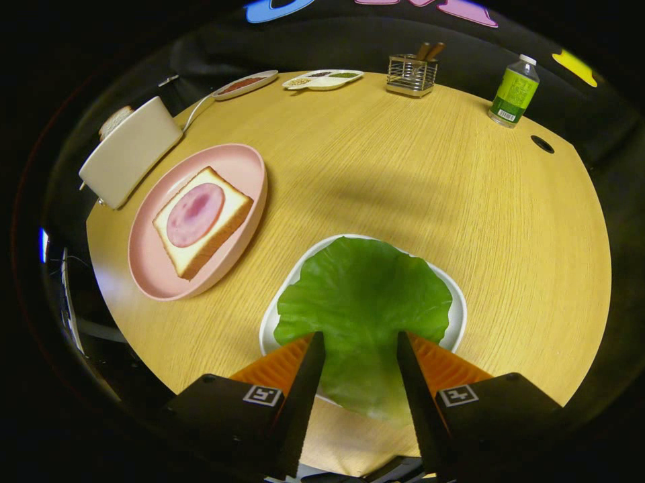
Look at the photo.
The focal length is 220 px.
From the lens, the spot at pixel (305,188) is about 0.222 m away.
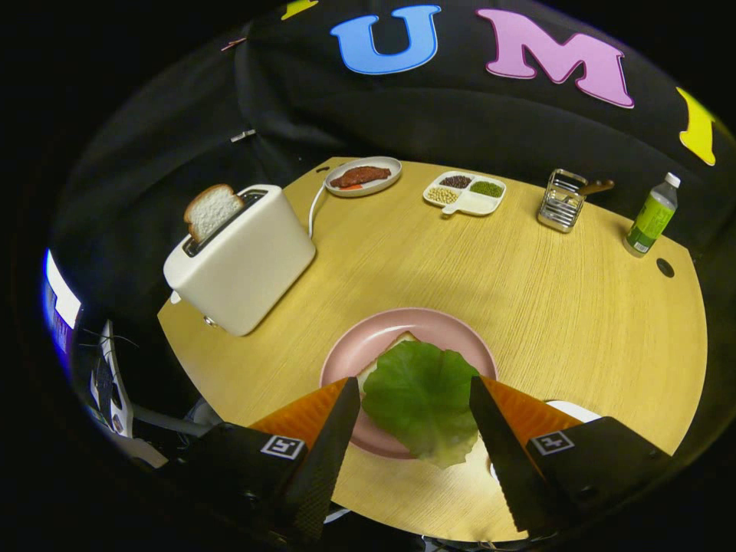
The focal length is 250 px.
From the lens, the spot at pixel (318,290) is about 0.389 m away.
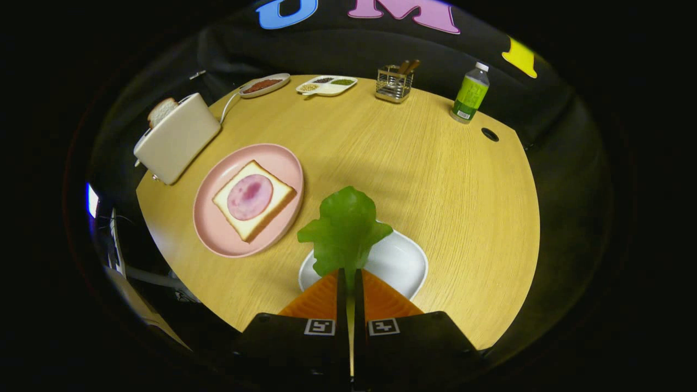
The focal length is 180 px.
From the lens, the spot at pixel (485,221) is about 0.215 m away.
